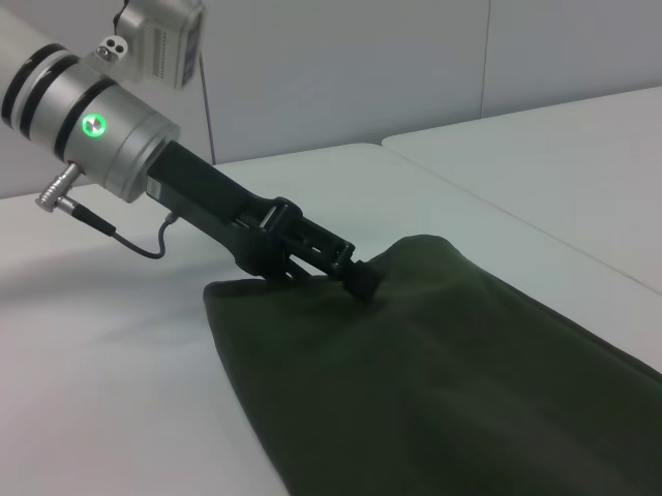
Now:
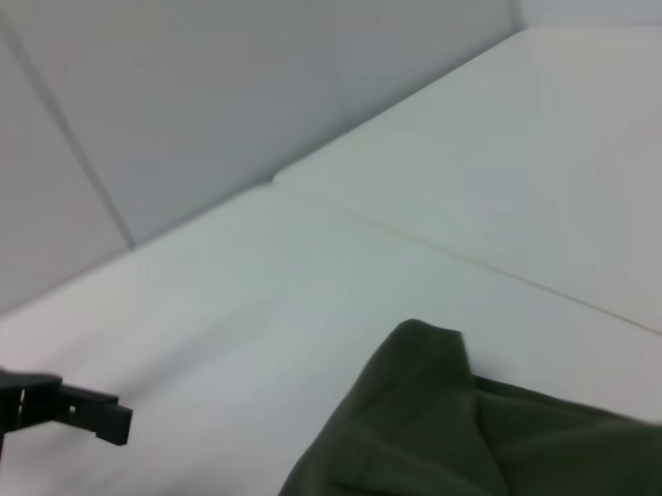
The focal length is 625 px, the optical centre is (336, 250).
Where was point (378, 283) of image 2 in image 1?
[495, 271]
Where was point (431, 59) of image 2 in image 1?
[575, 80]
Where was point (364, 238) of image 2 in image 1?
[481, 223]
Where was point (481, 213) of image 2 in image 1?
[631, 233]
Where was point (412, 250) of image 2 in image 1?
[541, 249]
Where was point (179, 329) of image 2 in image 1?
hidden
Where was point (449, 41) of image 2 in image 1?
[599, 68]
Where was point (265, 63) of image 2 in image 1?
[408, 21]
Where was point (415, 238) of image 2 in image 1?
[545, 238]
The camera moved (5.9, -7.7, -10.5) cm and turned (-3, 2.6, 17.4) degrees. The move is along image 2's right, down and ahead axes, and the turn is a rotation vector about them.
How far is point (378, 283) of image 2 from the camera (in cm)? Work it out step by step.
Match in image 1: (495, 271)
Lens distortion: small
With the camera's turn undone = (495, 271) rotated by (3, -2.6, -17.4) degrees = (460, 195)
Disparity in y = 195 − 283 = -88 px
Pixels from centre = 195 − 250 = -55 px
Depth = (focal length × move down − pixels from centre × move ahead) / disparity = (625 × (-7.7) − (-55) × (-10.5)) / (-88) = (-4812.5 − 577.5) / (-88) = -5390 / (-88) = 61.2 cm
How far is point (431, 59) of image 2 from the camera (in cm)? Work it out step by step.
Match in image 1: (575, 80)
Lens distortion: small
With the camera's turn undone = (575, 80) rotated by (3, -2.6, -17.4) degrees = (481, -13)
Disparity in y = -13 − 59 = -72 px
Pixels from centre = -13 − 250 = -263 px
Depth = (focal length × move down − pixels from centre × move ahead) / disparity = (625 × (-7.7) − (-263) × (-10.5)) / (-72) = (-4812.5 − 2761.5) / (-72) = -7574 / (-72) = 105.2 cm
